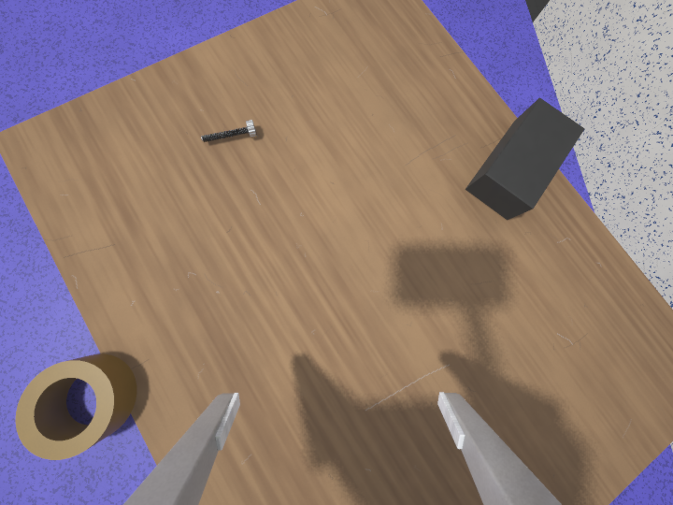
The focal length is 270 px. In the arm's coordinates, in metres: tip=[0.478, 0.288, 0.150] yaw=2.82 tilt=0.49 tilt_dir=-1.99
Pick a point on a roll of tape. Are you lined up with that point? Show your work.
Roll of tape: pixel (53, 417)
Spot straight below the gripper: (332, 365)
Gap right in the picture ~ -0.161 m
Gap up in the picture ~ -0.025 m
Picture right, in the arm's axes = (cos(yaw), sin(yaw)) = (cos(2.82), sin(2.82)) = (-0.949, 0.316)
Picture up, in the arm's axes = (-sin(yaw), cos(yaw)) = (-0.316, -0.949)
Move = gap right * picture right + gap up * picture up = -0.161 * (-0.949, 0.316) + (-0.025) * (-0.316, -0.949) = (0.161, -0.027) m
New position = tip + move = (0.478, 0.288) + (0.161, -0.027) = (0.639, 0.261) m
Length of the move = sqrt(0.161**2 + (-0.027)**2) = 0.163 m
Lined up (within 0.02 m)? 0.163 >= 0.02, so no
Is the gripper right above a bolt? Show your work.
Bolt: pixel (232, 133)
Spot straight below the gripper: (332, 365)
Gap right in the picture ~ -0.074 m
Gap up in the picture ~ 0.163 m
Picture right, in the arm's axes = (cos(yaw), sin(yaw)) = (cos(2.82), sin(2.82)) = (-0.949, 0.316)
Picture up, in the arm's axes = (-sin(yaw), cos(yaw)) = (-0.316, -0.949)
Move = gap right * picture right + gap up * picture up = -0.074 * (-0.949, 0.316) + 0.163 * (-0.316, -0.949) = (0.019, -0.178) m
New position = tip + move = (0.478, 0.288) + (0.019, -0.178) = (0.497, 0.110) m
Length of the move = sqrt(0.019**2 + (-0.178)**2) = 0.179 m
Lined up (within 0.02 m)? 0.179 >= 0.02, so no
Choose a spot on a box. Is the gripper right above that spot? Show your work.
Box: pixel (525, 160)
Spot straight below the gripper: (332, 365)
Gap right in the picture ~ 0.133 m
Gap up in the picture ~ 0.138 m
Picture right, in the arm's axes = (cos(yaw), sin(yaw)) = (cos(2.82), sin(2.82)) = (-0.949, 0.316)
Picture up, in the arm's axes = (-sin(yaw), cos(yaw)) = (-0.316, -0.949)
Move = gap right * picture right + gap up * picture up = 0.133 * (-0.949, 0.316) + 0.138 * (-0.316, -0.949) = (-0.170, -0.089) m
New position = tip + move = (0.478, 0.288) + (-0.170, -0.089) = (0.308, 0.199) m
Length of the move = sqrt((-0.170)**2 + (-0.089)**2) = 0.192 m
Lined up (within 0.02 m)? 0.192 >= 0.02, so no
